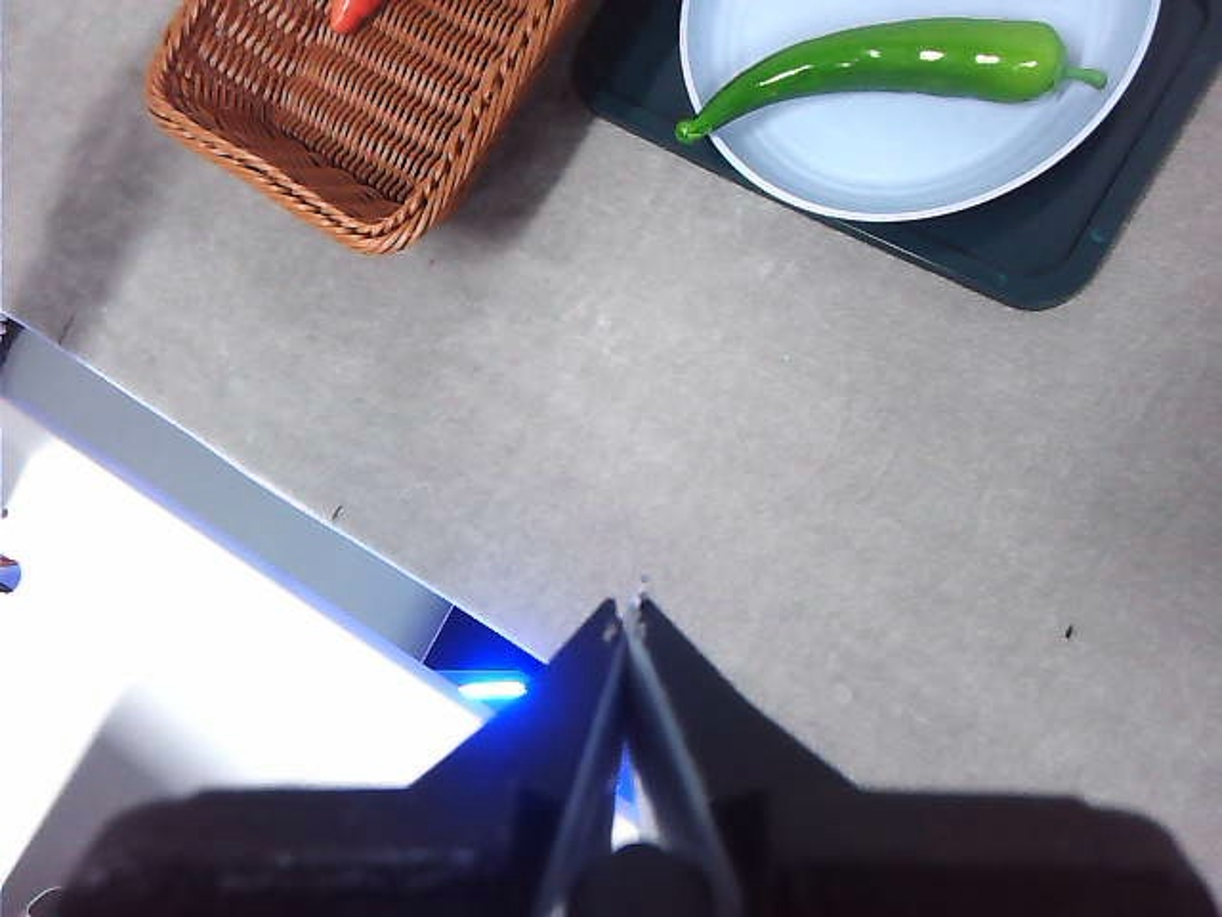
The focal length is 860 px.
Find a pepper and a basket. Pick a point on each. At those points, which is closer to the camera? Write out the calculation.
Pepper: at (982, 58), depth ≈ 35.7 cm
Basket: at (367, 128), depth ≈ 47.9 cm
Comparison: 35.7 < 47.9
Closer to the camera: pepper
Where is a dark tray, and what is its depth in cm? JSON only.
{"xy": [1028, 247], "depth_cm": 37.3}
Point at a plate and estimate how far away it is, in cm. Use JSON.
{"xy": [881, 157], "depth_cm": 39.7}
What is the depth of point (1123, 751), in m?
0.340
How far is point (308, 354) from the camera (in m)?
0.473
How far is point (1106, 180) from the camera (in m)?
0.369
